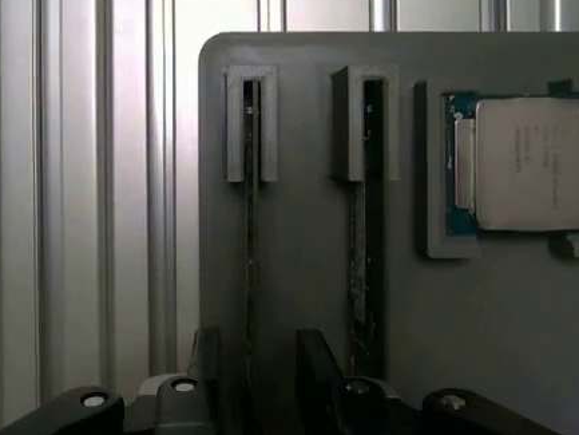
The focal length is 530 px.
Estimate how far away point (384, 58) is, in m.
0.179
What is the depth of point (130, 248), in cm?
18.7
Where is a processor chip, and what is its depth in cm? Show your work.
Position in the image: (532, 159)
Opposite edges: (533, 98), (533, 230)
Apparent size = 230 - 98 = 132 px
Actual size ≈ 4.2 cm
Depth = focal length × actual size / apparent size = 530 × 4.2 / 132 = 16.9 cm
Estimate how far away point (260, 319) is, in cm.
17.8
